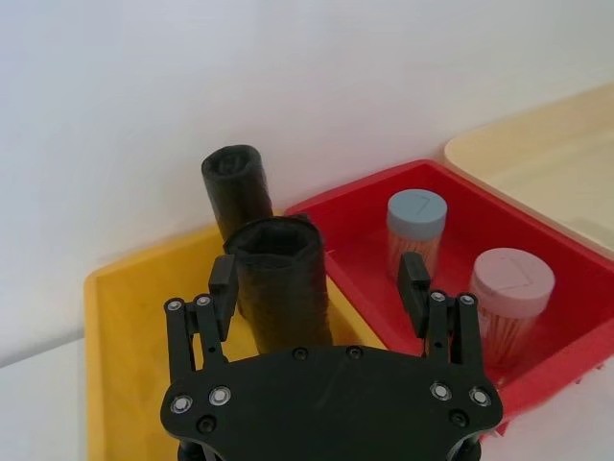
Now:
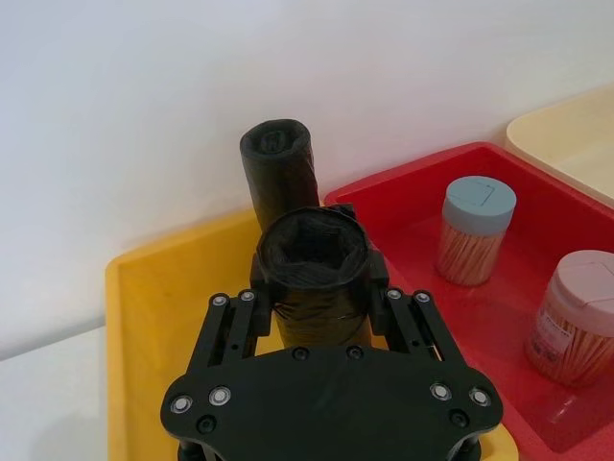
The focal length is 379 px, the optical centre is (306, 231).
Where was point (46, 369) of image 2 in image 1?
[24, 381]
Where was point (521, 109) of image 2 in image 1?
[457, 129]
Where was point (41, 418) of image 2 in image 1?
[20, 426]
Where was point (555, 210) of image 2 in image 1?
[484, 217]
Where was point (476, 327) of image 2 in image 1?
hidden
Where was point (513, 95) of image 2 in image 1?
[449, 118]
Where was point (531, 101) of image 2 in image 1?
[466, 123]
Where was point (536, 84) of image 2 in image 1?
[468, 108]
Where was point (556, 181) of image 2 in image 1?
[483, 192]
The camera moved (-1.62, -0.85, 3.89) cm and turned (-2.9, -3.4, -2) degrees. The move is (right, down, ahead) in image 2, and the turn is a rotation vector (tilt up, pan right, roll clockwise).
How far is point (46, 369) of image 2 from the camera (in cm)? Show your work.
In image 1: (24, 381)
Lens distortion: small
Corrected for the turn = (24, 381) rotated by (2.9, 3.4, 2) degrees = (58, 345)
Shift in y = 345 - 369 = -24 px
Pixels from centre = 345 - 231 = 114 px
Depth = (focal length * move down - pixels from centre * move ahead) / shift = (379 * (-0.85) - 114 * 3.89) / (-24) = (-322.15 - 443.46) / (-24) = -765.61 / (-24) = 31.9 cm
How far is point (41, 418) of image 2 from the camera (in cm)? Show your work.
In image 1: (20, 426)
Lens distortion: small
Corrected for the turn = (20, 426) rotated by (2.9, 3.4, 2) degrees = (54, 386)
Shift in y = 386 - 418 = -32 px
Pixels from centre = 386 - 231 = 155 px
Depth = (focal length * move down - pixels from centre * move ahead) / shift = (379 * (-0.85) - 155 * 3.89) / (-32) = (-322.15 - 602.95) / (-32) = -925.1 / (-32) = 28.9 cm
